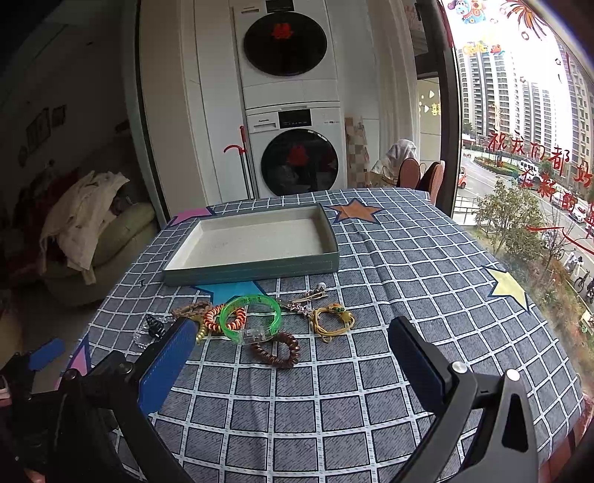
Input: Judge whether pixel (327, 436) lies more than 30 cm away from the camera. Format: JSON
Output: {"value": false}
